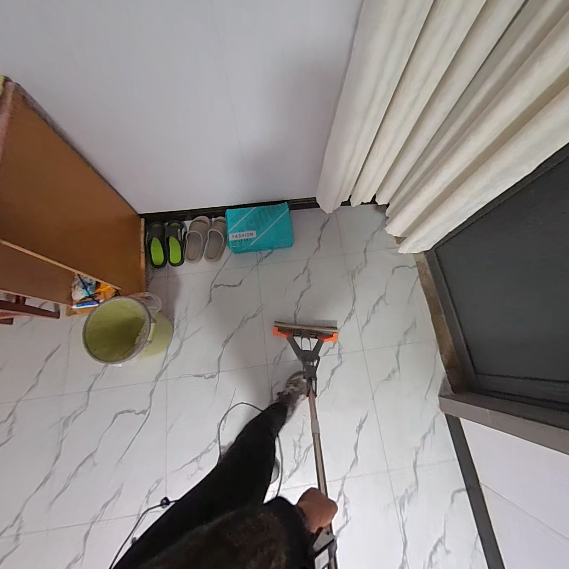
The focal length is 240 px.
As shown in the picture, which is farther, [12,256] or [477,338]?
[477,338]

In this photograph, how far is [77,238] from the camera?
91.7 centimetres

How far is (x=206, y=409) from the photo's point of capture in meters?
1.130

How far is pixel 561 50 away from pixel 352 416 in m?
1.266

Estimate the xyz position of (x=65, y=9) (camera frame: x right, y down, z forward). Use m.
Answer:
(-0.652, -0.819, 0.722)

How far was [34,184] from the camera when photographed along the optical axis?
2.372ft

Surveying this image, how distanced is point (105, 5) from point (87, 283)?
101.5cm

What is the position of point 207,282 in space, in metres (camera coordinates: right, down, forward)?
(-0.407, -0.010, 1.286)

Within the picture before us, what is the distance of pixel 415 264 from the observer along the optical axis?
1.321 m

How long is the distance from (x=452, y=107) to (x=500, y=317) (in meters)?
0.840

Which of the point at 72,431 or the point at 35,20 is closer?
the point at 35,20

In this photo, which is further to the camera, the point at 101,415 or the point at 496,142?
the point at 101,415

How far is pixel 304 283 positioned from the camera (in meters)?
1.316

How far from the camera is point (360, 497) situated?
3.444 ft

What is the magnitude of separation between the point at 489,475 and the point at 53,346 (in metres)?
1.985

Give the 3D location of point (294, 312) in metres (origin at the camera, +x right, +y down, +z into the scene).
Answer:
(0.052, 0.144, 1.253)

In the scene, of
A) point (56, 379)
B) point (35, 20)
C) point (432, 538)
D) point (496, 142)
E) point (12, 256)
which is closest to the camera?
point (496, 142)

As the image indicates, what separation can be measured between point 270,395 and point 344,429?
0.378m

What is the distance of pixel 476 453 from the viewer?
39.21 inches

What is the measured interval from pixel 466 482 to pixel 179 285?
1619 mm

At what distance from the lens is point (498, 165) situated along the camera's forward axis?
0.595m

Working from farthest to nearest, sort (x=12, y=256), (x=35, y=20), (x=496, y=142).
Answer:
(x=12, y=256), (x=35, y=20), (x=496, y=142)

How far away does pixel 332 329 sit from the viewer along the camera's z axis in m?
1.205
